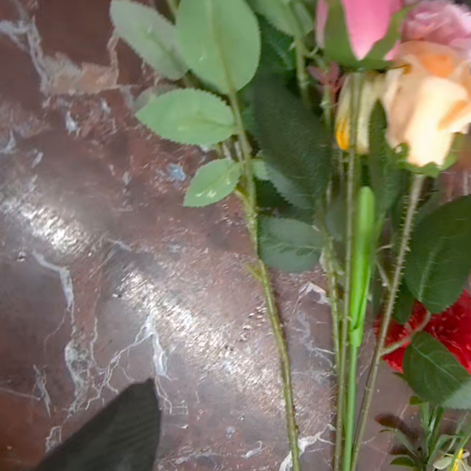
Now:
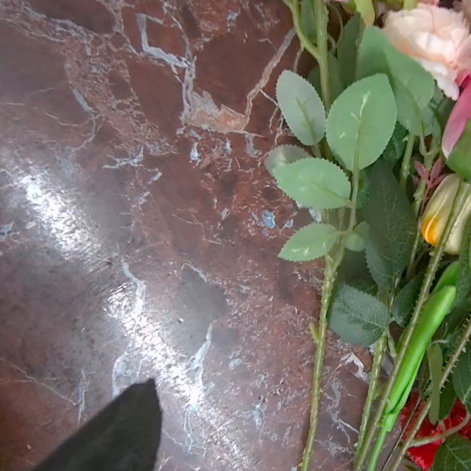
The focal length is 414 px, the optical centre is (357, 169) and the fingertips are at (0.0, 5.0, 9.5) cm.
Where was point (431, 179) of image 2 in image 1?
[333, 82]
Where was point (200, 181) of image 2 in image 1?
[87, 151]
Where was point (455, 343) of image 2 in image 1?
[398, 245]
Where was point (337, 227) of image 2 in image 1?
[234, 159]
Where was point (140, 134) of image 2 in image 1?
[3, 118]
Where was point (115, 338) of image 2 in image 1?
[56, 328]
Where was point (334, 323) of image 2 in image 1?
[266, 257]
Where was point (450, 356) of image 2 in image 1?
[396, 258]
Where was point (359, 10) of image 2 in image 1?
out of view
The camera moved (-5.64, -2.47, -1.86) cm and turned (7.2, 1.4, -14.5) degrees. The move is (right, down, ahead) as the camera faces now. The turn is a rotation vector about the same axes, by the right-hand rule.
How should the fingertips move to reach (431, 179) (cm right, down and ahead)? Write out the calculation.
In image 1: (333, 82)
Lens distortion: small
With the camera's turn undone = (333, 82) rotated by (-7.2, -1.4, 14.5) degrees = (339, 130)
Disparity in x = 339 - 431 = -92 px
Pixels from centre = 339 - 357 = -18 px
Depth = (focal length · move right - pixels from centre · move ahead) / disparity = (414 · (-5.64) - (-18) · (-1.86)) / (-92) = (-2334.96 - 33.48) / (-92) = -2368.44 / (-92) = 25.7 cm
Right of the camera = (x - centre x) · depth / focal length = (431 - 357) · 25.7 / 414 = 4.6 cm
Down from the camera = (y - centre y) · depth / focal length = (179 - 169) · 25.7 / 414 = 0.6 cm
From the fingertips = (right, down, depth) - fingertips = (4.6, 0.6, 25.7) - (0.0, 5.0, 9.5) = (4.6, -4.4, 16.2) cm
Between the fingers? no
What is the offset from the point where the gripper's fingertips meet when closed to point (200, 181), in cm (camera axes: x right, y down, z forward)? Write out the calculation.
In image 1: (87, 151)
Lens distortion: small
With the camera's turn undone = (87, 151) rotated by (-7.2, -1.4, 14.5) degrees = (81, 134)
Disparity in x = 81 - 200 = -119 px
Pixels from centre = 81 - 357 = -276 px
Depth = (focal length · move right - pixels from centre · move ahead) / disparity = (414 · (-5.64) - (-276) · (-1.86)) / (-119) = (-2334.96 - 513.36) / (-119) = -2848.32 / (-119) = 23.9 cm
Right of the camera = (x - centre x) · depth / focal length = (200 - 357) · 23.9 / 414 = -9.1 cm
Down from the camera = (y - centre y) · depth / focal length = (181 - 169) · 23.9 / 414 = 0.7 cm
From the fingertips = (right, down, depth) - fingertips = (-9.1, 0.7, 23.9) - (0.0, 5.0, 9.5) = (-9.1, -4.3, 14.4) cm
Between the fingers? no
